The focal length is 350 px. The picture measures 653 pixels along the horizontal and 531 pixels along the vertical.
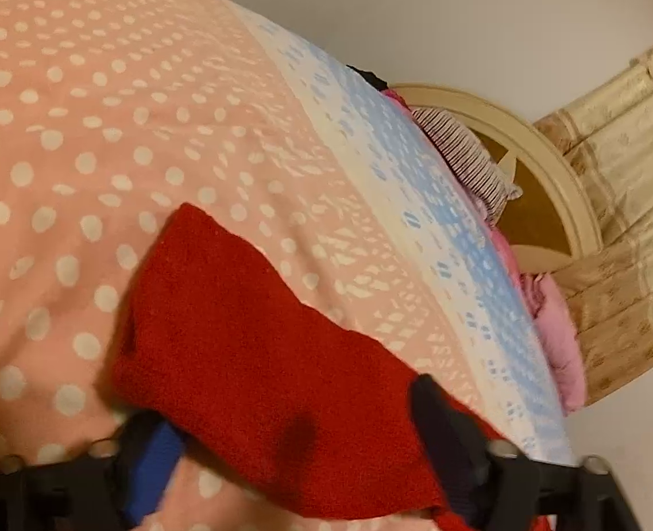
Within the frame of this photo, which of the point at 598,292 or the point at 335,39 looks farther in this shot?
the point at 335,39

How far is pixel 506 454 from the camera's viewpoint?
0.069 metres

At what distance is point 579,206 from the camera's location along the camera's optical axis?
1.408 m

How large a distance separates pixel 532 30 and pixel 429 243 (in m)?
1.843

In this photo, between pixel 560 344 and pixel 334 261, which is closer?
pixel 334 261

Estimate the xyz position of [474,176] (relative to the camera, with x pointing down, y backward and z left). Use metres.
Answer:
(-0.380, -1.378, -0.627)

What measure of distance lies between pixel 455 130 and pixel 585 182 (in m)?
0.764

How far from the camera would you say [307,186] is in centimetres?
21.8

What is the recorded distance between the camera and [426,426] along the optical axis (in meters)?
0.093

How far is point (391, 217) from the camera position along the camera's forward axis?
329 millimetres

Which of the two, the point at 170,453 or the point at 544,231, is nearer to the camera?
the point at 170,453

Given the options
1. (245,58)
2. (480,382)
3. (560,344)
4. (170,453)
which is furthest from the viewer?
(560,344)

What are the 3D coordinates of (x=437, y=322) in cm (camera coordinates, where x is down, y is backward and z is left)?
(4.7, -28.5, -9.4)

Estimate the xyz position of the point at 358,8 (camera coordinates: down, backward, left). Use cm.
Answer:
(-142.3, -157.4, -20.0)

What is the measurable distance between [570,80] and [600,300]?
1130 millimetres

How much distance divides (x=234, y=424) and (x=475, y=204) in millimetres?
1448

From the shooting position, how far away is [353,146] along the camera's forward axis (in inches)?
14.02

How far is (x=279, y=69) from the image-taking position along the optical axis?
0.314m

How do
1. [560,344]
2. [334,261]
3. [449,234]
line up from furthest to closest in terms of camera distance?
[560,344], [449,234], [334,261]

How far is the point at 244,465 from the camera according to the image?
0.098 m

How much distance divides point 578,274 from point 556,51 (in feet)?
3.833

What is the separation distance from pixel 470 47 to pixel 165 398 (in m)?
2.024

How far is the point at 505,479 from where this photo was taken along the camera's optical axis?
60mm
